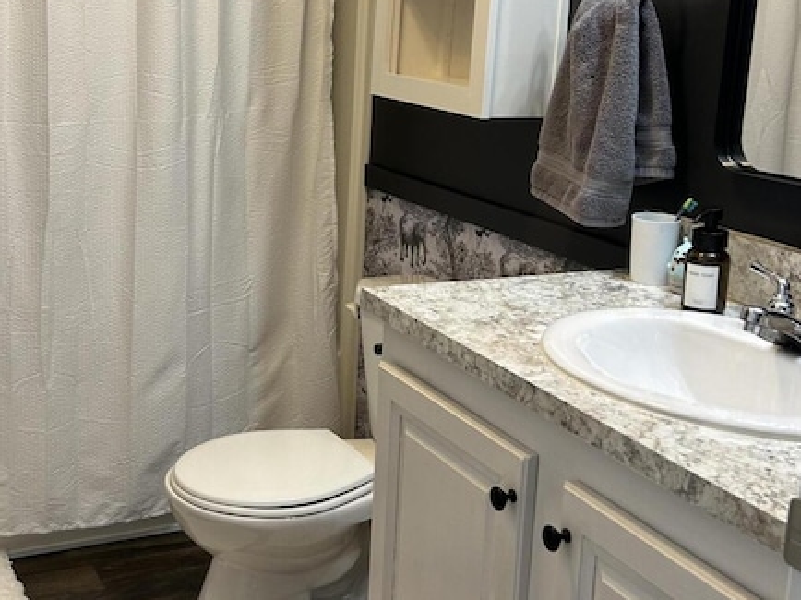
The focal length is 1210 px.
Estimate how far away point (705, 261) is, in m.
1.824
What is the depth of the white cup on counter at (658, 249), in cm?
197.7
